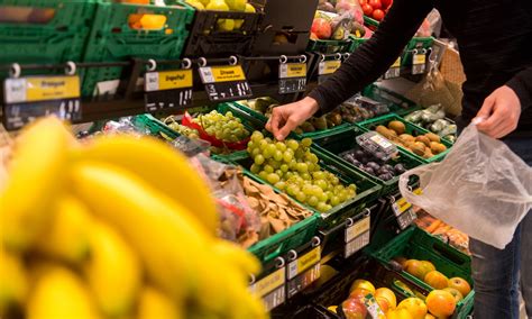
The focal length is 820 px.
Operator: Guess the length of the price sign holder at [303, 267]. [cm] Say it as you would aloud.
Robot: nineteen centimetres
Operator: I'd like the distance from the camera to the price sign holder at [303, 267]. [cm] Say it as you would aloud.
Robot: two hundred thirty-one centimetres
